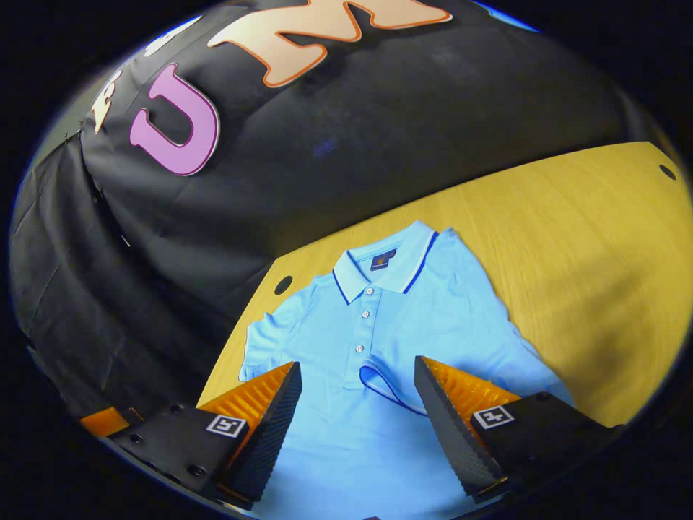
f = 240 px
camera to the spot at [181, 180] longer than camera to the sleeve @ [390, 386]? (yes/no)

Yes.

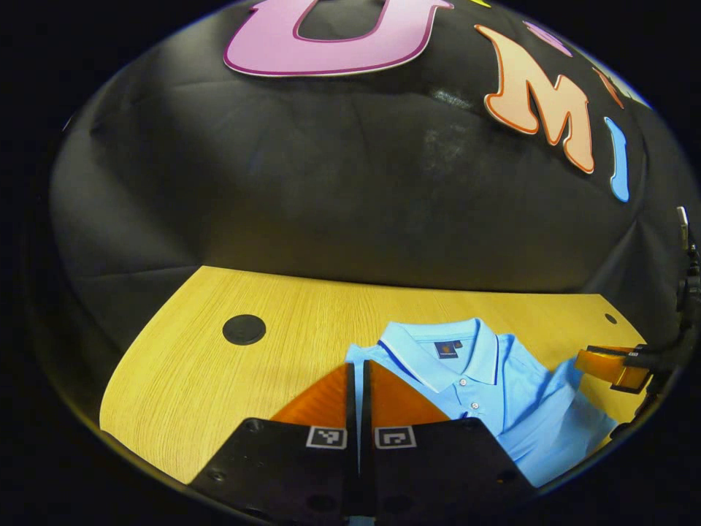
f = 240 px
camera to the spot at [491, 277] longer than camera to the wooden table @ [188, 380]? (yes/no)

Yes.

